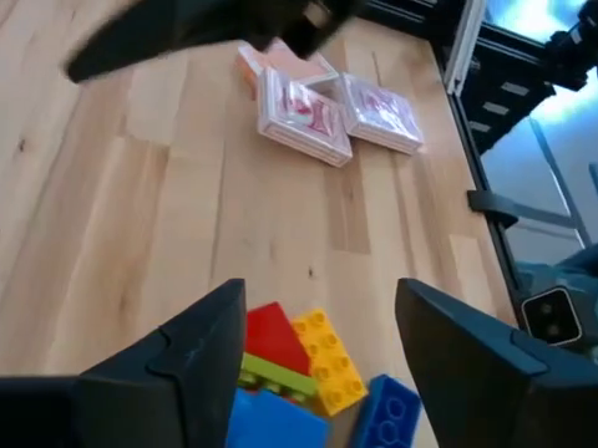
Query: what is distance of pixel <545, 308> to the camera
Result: Around 33.6 centimetres.
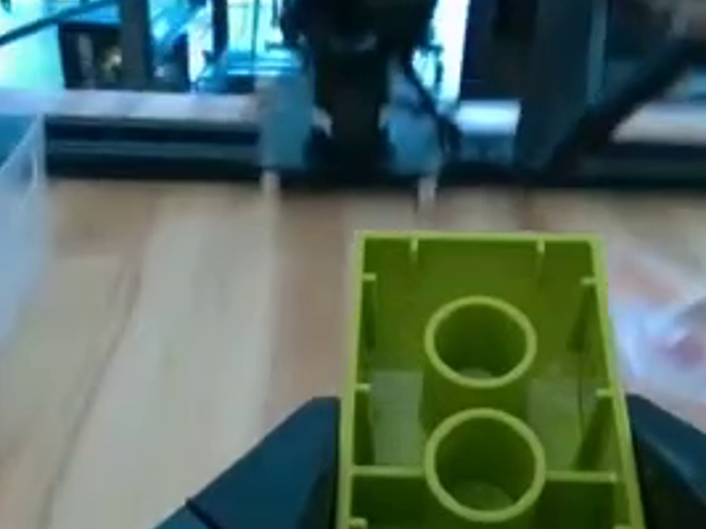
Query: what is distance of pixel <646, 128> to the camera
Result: Around 66.5 centimetres.
